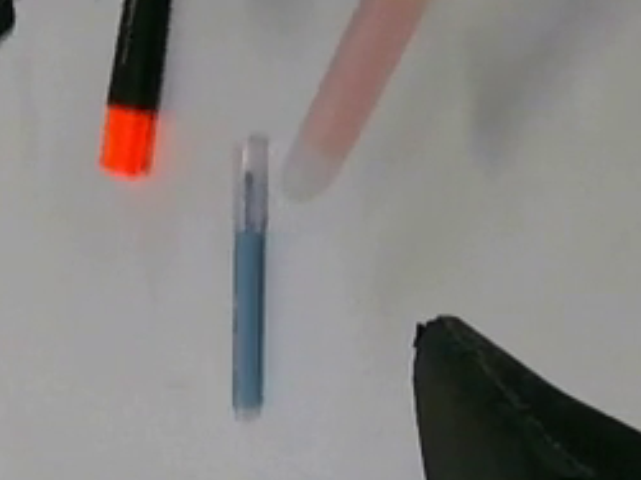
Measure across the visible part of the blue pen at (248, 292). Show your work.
Real size ~ 11.7 cm
Opposite edges: (246, 412), (252, 136)
Size in the image = sqrt((252 - 246)**2 + (412 - 136)**2) = 276 px
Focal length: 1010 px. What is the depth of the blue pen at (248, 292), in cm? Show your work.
Distance from the camera = focal length * real size / size in the image = 1010 * 11.7 / 276 = 42.8 cm
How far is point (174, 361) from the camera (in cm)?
47.3
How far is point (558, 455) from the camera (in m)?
0.090
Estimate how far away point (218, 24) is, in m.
0.439
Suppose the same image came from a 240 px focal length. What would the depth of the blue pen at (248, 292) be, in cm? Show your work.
Distance from the camera = focal length * real size / size in the image = 240 * 11.7 / 276 = 10.2 cm
